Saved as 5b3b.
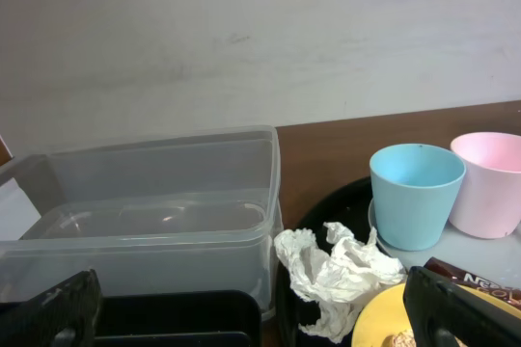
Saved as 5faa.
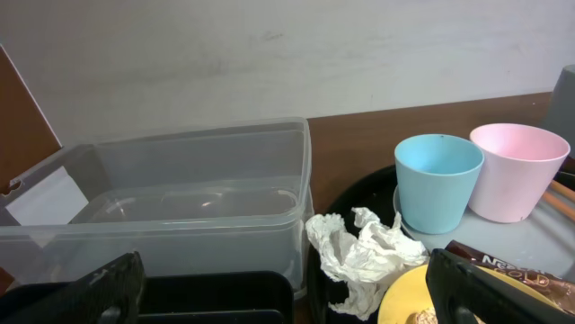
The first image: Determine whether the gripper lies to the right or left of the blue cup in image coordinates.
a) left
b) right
a
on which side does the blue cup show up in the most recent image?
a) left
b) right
b
